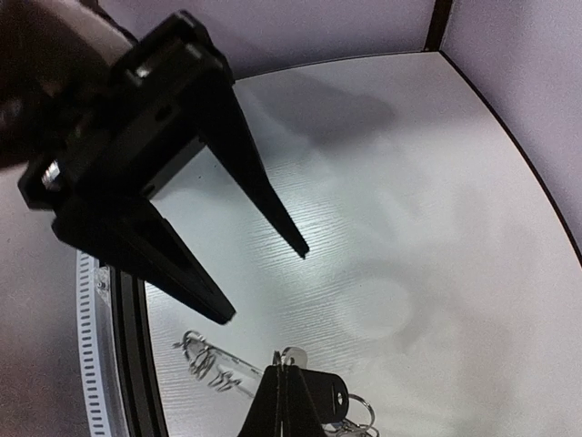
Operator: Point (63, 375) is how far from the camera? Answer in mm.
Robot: 351 millimeters
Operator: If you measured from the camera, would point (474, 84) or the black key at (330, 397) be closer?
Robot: The black key at (330, 397)
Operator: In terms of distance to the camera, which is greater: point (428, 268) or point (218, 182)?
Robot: Point (218, 182)
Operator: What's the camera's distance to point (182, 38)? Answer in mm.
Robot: 96 millimeters
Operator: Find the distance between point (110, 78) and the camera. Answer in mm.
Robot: 92 millimeters
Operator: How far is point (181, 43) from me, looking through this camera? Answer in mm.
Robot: 94 millimeters
